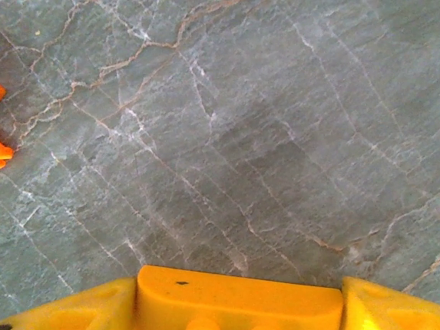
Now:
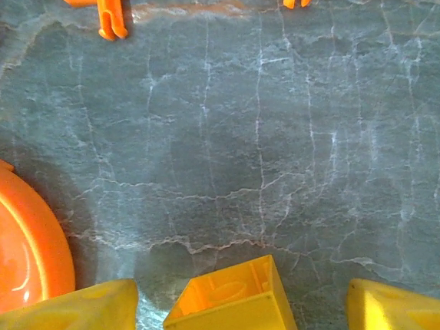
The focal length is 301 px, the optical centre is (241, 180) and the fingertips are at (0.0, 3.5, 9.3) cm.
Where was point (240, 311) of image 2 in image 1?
out of view
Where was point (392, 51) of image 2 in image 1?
[116, 136]
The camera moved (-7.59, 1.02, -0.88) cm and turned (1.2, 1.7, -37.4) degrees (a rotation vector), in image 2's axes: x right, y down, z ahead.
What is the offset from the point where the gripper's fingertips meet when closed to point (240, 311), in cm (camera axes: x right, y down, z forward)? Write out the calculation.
Same point in image 1: out of view, so can't triangulate
Depth ≈ 7.8 cm
Right of the camera = (x - centre x) · depth / focal length = (240 - 241) · 7.8 / 301 = 0.0 cm
Down from the camera = (y - centre y) · depth / focal length = (311 - 180) · 7.8 / 301 = 3.4 cm
From the fingertips = (right, down, depth) - fingertips = (0.0, 3.4, 7.8) - (0.0, 3.5, 9.3) = (0.0, -0.1, -1.5) cm
If I closed now, would that point be between the fingertips? yes
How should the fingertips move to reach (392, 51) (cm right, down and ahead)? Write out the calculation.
Same point in image 1: (116, 136)
Lens distortion: small
Corrected for the turn = (116, 136) rotated by (-1.2, -1.7, 37.4) degrees = (158, 72)
Parallax in x = 158 - 392 = -234 px
Pixels from centre = 158 - 241 = -83 px
Depth = (focal length · move right - pixels from centre · move ahead) / parallax = (301 · (-7.59) - (-83) · (-0.88)) / (-234) = (-2284.59 - 73.04) / (-234) = -2357.63 / (-234) = 10.1 cm
Right of the camera = (x - centre x) · depth / focal length = (392 - 241) · 10.1 / 301 = 5.1 cm
Down from the camera = (y - centre y) · depth / focal length = (51 - 180) · 10.1 / 301 = -4.3 cm
From the fingertips = (right, down, depth) - fingertips = (5.1, -4.3, 10.1) - (0.0, 3.5, 9.3) = (5.1, -7.8, 0.8) cm
If I closed now, would that point be between the fingertips? no
